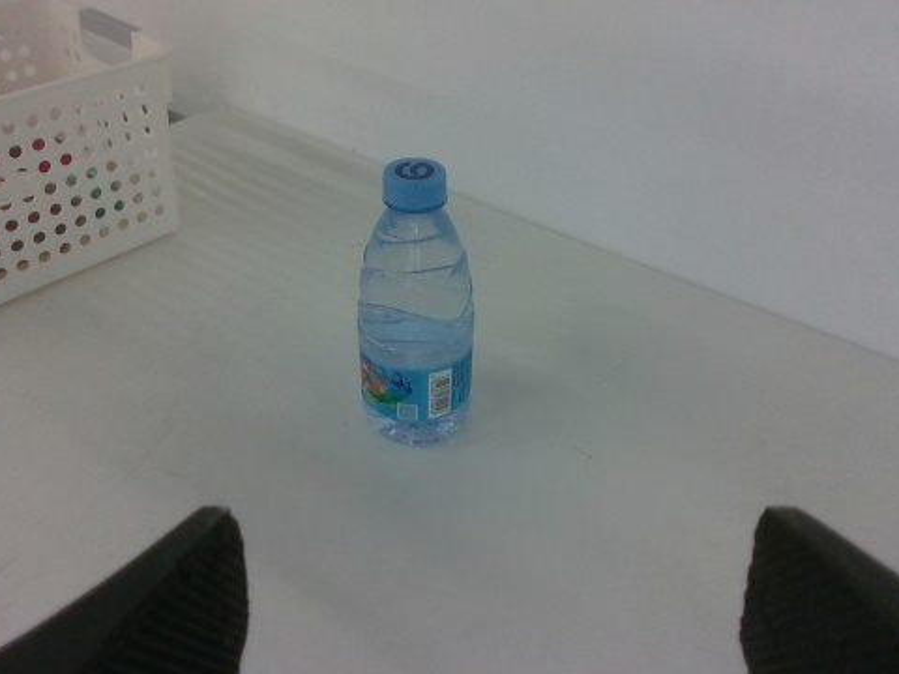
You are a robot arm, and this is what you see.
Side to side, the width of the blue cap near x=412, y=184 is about 2.9 centimetres.
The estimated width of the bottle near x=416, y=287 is 5.9 centimetres.
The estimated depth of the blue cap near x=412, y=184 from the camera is 40.4 centimetres.
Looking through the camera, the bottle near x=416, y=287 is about 42.8 centimetres away.
